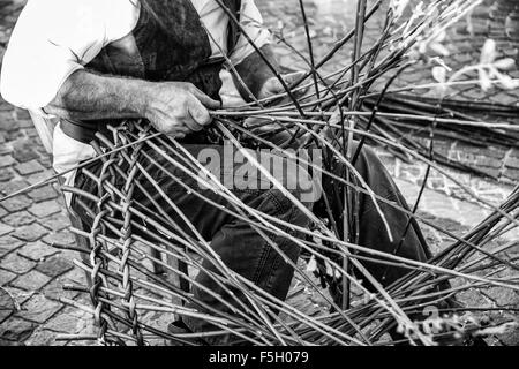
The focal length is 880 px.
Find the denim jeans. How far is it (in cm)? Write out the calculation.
Pixel: (279, 206)
Edges: (75, 210), (421, 234)
Size in the image = sqrt((421 - 75)^2 + (234 - 210)^2) = 347 px
True size: about 67.0 cm
Depth = focal length * true size / size in the image = 880 * 67.0 / 347 = 169.9 cm
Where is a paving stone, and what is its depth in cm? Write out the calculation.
Pixel: (68, 322)
Edges: (45, 326), (90, 316)
Size in the image = sqrt((90 - 45)^2 + (326 - 316)^2) = 46 px
True size: about 11.2 cm
Depth = focal length * true size / size in the image = 880 * 11.2 / 46 = 214.3 cm
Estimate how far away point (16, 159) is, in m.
2.786
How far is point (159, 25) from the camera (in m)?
1.760
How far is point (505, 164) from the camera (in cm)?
272.7
